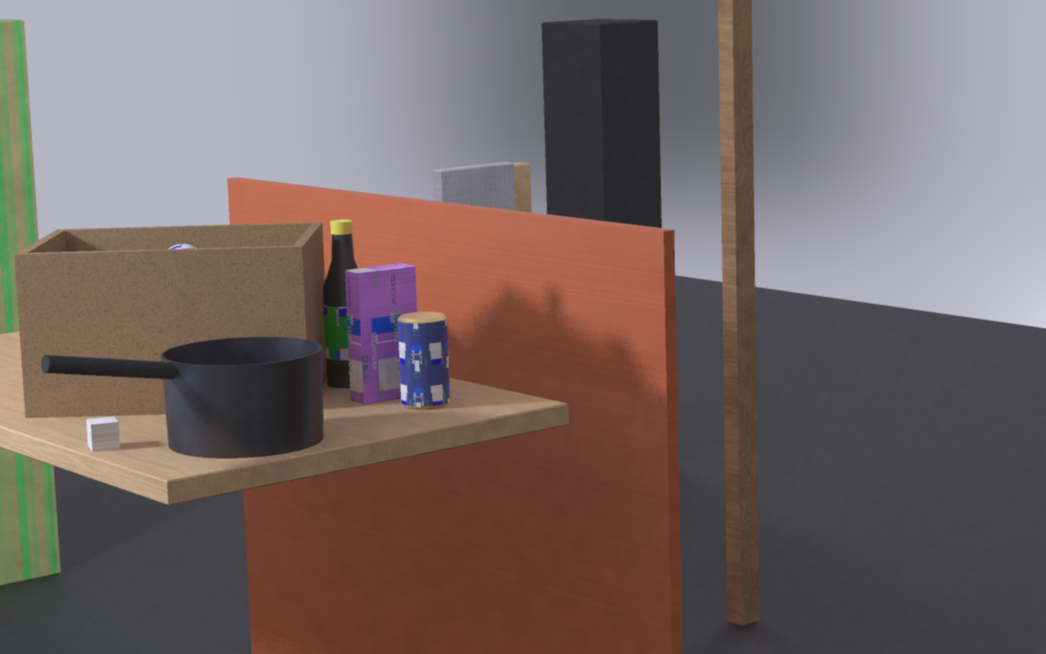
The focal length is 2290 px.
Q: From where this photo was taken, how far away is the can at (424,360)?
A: The camera is 9.9 ft from the can at (424,360).
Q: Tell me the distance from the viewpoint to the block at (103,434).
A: It's roughly 9.3 ft from the lens.
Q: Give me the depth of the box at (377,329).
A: Around 10.1 ft.
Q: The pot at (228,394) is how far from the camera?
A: I'd estimate 9.1 ft.
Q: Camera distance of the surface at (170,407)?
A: Its depth is about 9.2 ft.
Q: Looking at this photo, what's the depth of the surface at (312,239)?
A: Roughly 10.3 ft.
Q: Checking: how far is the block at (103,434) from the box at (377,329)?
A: Estimated: 1.4 ft.
